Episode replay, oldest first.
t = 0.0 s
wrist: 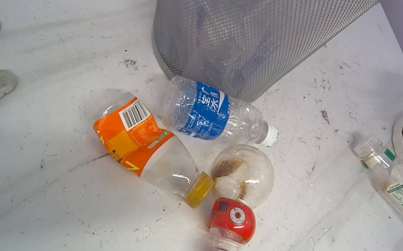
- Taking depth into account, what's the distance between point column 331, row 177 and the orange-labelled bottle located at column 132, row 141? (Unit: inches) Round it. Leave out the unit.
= 13
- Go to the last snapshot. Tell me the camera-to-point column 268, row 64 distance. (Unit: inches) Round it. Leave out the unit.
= 11
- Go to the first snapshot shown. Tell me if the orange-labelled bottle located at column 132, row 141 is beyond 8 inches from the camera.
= yes
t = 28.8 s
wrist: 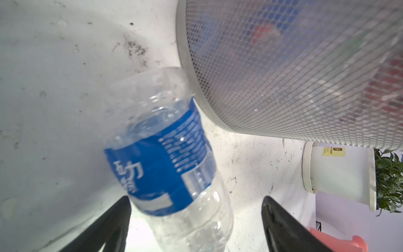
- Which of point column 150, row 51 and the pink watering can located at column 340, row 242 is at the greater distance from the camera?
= pink watering can located at column 340, row 242
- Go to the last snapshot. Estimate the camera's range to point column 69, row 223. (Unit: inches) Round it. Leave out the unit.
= 4
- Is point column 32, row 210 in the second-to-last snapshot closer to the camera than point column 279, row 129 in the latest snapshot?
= no
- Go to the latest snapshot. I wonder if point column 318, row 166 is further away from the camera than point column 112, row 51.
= yes
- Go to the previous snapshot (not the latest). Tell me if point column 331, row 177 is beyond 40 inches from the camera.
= no
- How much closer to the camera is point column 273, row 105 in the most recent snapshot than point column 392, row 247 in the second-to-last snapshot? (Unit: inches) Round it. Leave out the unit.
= 11
